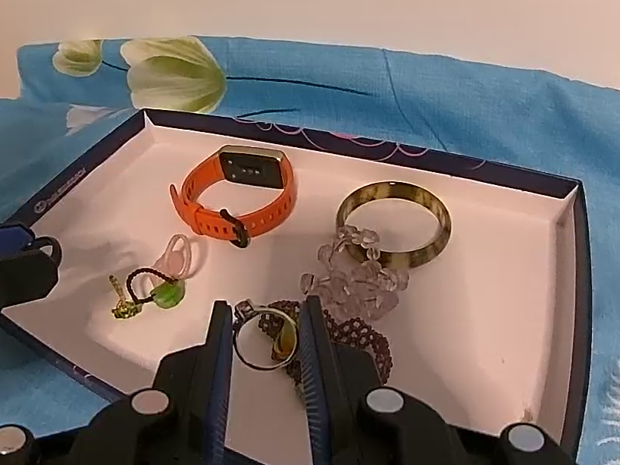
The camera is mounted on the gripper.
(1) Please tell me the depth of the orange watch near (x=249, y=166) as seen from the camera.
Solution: The orange watch near (x=249, y=166) sits about 279mm away.
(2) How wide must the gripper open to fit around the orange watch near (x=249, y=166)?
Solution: 68mm wide.
